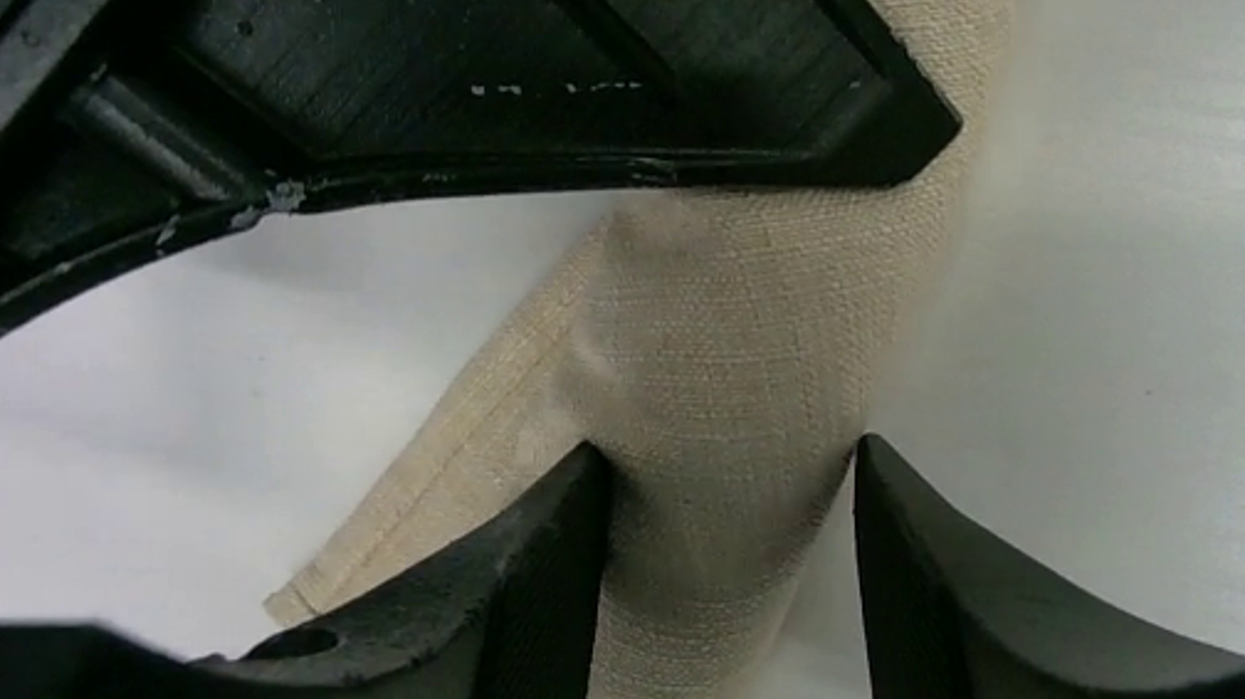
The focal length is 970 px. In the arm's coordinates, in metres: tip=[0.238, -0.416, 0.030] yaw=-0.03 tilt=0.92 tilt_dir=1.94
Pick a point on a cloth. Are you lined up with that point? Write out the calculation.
Cloth: at (712, 337)
Spot straight below the gripper: (724, 456)
Offset right in the image ~ 0.002 m
Offset up in the image ~ 0.019 m
Image right, in the arm's axes = (cos(yaw), sin(yaw)) = (cos(-0.03), sin(-0.03)) = (1.000, -0.030)
Image up, in the arm's axes = (-sin(yaw), cos(yaw)) = (0.030, 1.000)
Move = offset right * image right + offset up * image up = 0.002 * (1.000, -0.030) + 0.019 * (0.030, 1.000) = (0.003, 0.019) m
New position = tip + move = (0.238, -0.416) + (0.003, 0.019) = (0.241, -0.397) m
Distance to move = sqrt(0.003**2 + 0.019**2) = 0.019 m
Lined up (within 0.02 m)? 0.019 < 0.02, so yes
